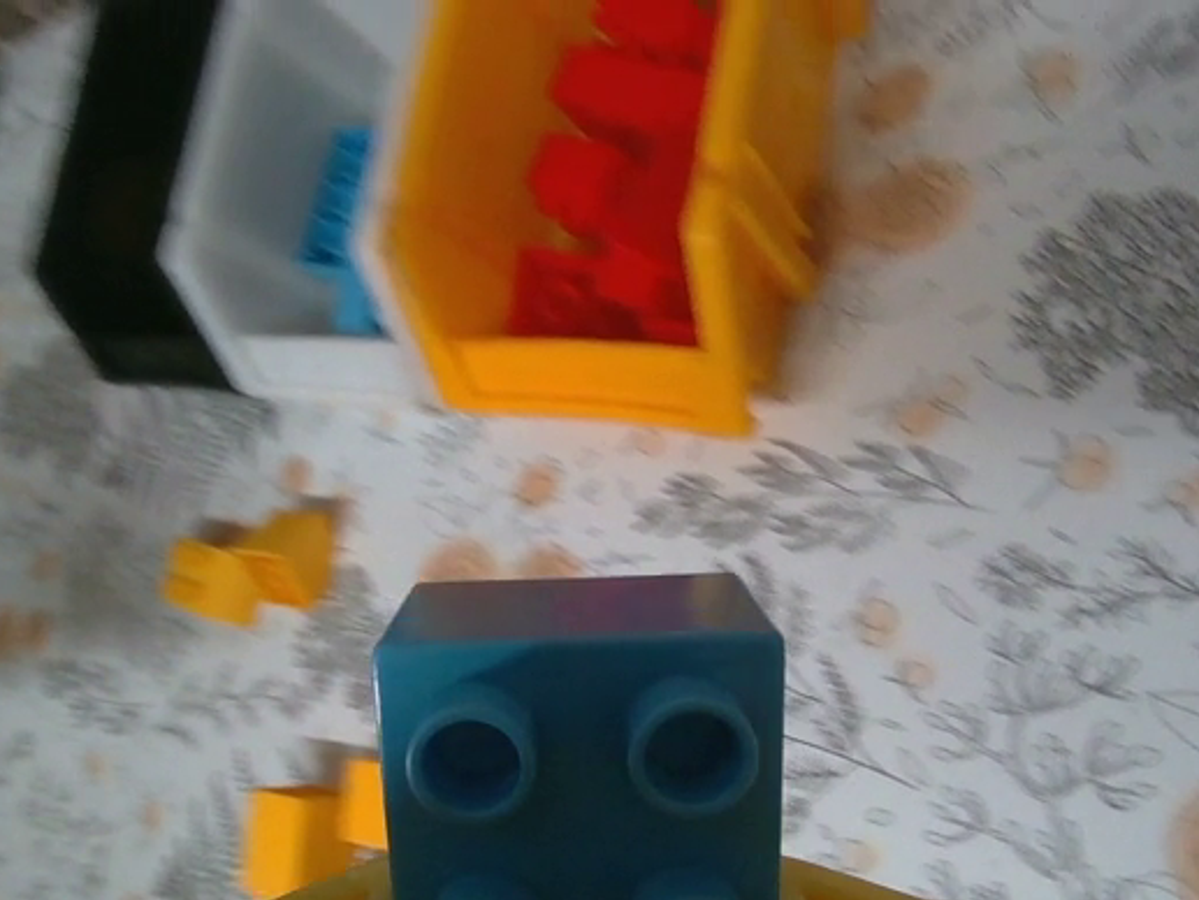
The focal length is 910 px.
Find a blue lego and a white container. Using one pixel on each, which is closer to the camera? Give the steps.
Blue lego: at (580, 729), depth ≈ 7.1 cm
White container: at (298, 70), depth ≈ 38.0 cm
Depths: 7.1 < 38.0
Closer: blue lego
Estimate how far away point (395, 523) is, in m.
0.378
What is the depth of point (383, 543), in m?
0.380
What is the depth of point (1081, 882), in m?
0.228
